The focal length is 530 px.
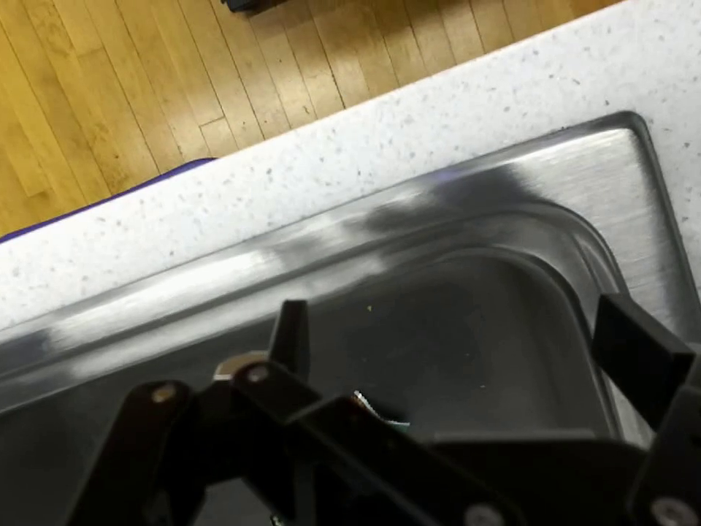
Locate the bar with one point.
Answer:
(366,402)

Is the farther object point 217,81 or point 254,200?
point 217,81

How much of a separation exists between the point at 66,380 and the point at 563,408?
25.8cm

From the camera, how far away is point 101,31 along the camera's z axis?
1060 millimetres

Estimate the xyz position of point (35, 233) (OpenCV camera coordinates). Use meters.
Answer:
(-0.152, -0.014, 0.257)

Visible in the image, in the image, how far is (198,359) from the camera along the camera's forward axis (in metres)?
0.275

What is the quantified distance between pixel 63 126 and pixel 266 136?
42.7 cm

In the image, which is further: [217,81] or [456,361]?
[217,81]

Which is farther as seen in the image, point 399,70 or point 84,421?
point 399,70

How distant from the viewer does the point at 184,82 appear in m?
1.075

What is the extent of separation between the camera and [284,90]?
42.03 inches

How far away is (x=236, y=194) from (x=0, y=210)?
1.160 metres

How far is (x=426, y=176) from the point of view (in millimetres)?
240

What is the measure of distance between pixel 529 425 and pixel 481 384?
0.035 meters

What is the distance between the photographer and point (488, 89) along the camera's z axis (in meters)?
0.230

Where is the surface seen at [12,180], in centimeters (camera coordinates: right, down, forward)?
(-72.5, -17.8, 114.3)

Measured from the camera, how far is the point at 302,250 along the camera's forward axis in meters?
0.250

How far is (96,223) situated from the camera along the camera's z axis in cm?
25.4
